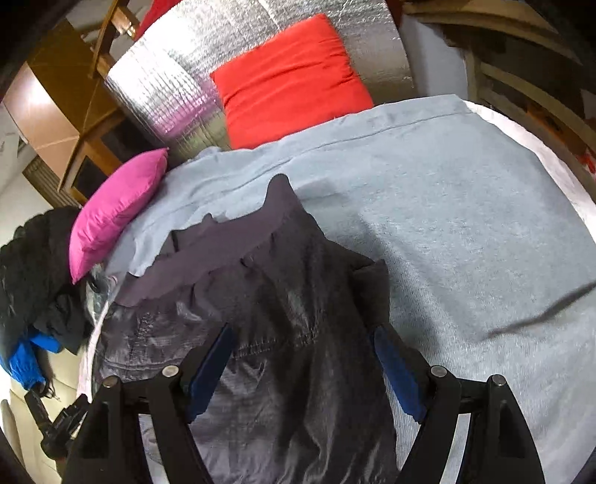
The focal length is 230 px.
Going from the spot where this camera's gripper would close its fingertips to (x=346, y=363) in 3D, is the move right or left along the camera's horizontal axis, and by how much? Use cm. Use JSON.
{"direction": "right", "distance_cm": 2.5}

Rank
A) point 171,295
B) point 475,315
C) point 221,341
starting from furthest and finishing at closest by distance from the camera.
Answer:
1. point 171,295
2. point 475,315
3. point 221,341

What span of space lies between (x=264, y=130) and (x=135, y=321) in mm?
503

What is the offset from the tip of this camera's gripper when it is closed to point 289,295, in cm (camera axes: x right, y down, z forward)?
(-1.0, -1.0, 4.6)

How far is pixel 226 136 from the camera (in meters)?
0.77

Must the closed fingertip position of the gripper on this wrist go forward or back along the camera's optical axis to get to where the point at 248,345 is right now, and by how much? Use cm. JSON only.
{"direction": "forward", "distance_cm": 3.0}

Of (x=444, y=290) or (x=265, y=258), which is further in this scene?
(x=265, y=258)

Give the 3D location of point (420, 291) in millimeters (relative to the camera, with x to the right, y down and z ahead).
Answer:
(99, 26, 172)

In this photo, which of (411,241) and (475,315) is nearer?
(475,315)

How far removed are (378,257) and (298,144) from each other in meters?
0.29

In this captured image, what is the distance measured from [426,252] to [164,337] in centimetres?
27.3

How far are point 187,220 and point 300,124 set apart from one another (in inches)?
13.38

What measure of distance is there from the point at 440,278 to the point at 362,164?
0.621ft

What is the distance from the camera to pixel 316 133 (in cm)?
38.4

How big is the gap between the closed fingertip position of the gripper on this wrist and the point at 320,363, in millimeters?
31

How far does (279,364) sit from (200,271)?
160mm

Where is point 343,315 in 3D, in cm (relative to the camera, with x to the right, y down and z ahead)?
(2.7, 3.6, 14.6)

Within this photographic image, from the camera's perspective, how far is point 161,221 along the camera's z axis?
0.45 m

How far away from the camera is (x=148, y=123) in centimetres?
63.7

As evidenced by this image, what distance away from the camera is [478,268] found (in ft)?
0.51

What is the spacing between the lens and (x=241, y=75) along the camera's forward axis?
1.606 ft

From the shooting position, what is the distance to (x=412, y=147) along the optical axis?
0.27 m

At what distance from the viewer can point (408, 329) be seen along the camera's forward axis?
16.1 cm

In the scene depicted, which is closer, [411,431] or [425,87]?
[411,431]

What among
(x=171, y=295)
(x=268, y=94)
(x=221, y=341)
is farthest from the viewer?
(x=268, y=94)

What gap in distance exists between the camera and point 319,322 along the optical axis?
0.15m

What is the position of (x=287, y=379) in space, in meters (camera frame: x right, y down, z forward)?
(-0.009, 0.078, 0.135)
